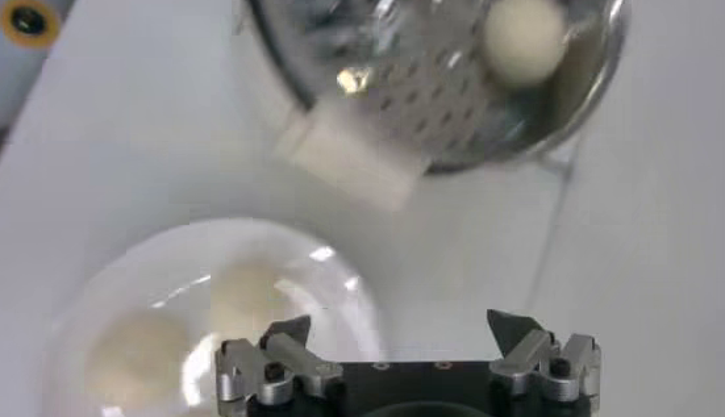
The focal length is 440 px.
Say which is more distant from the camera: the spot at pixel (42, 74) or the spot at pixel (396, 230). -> The spot at pixel (396, 230).
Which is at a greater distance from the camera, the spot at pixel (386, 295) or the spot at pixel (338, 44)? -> The spot at pixel (386, 295).
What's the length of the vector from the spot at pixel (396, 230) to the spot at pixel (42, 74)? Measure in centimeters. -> Around 37.3 cm.
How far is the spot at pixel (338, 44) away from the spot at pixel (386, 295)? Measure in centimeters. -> Around 29.6 cm.
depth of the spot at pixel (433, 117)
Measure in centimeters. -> Around 35.9 cm.
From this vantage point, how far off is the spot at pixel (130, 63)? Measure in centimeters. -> Around 42.1 cm.
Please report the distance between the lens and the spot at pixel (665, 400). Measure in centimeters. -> Around 66.2 cm.
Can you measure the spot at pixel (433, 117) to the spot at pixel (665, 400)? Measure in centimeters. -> Around 64.7 cm.
